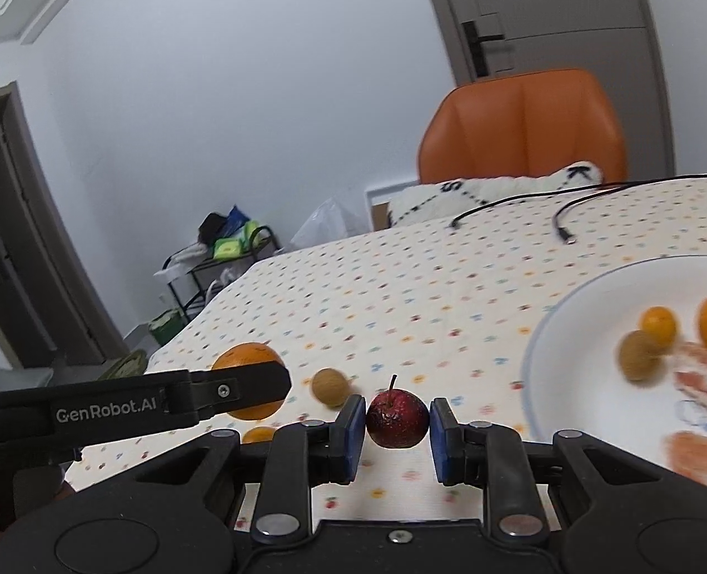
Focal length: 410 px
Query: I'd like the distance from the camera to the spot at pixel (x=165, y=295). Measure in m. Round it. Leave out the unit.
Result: 2.2
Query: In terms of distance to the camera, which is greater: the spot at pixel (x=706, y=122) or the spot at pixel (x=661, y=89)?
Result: spot at pixel (x=661, y=89)
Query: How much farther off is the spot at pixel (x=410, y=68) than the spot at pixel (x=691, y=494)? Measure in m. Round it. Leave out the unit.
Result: 1.5
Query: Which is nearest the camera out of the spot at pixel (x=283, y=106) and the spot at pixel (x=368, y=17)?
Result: spot at pixel (x=368, y=17)
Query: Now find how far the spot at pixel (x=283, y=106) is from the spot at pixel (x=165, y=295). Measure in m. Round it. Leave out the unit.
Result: 1.2
